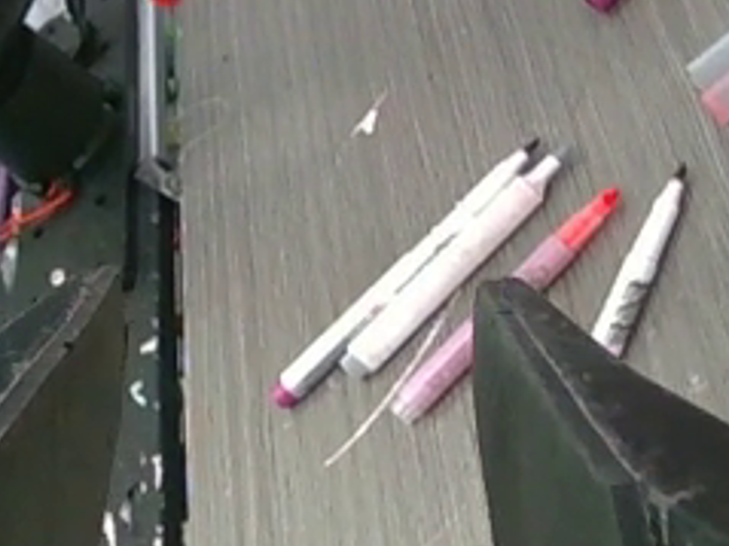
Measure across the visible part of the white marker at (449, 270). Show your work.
True size ≈ 10.5 cm
Edges: (350, 370), (562, 159)
Apparent size = √((562 − 350)² + (370 − 159)²) = 299 px
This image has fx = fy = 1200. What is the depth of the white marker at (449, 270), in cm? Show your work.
Depth = focal length × true size / apparent size = 1200 × 10.5 / 299 = 42.1 cm
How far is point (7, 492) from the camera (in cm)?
9.3
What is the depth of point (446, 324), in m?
0.420
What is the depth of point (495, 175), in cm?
43.2
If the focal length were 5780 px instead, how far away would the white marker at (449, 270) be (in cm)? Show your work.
Depth = focal length × true size / apparent size = 5780 × 10.5 / 299 = 203.0 cm
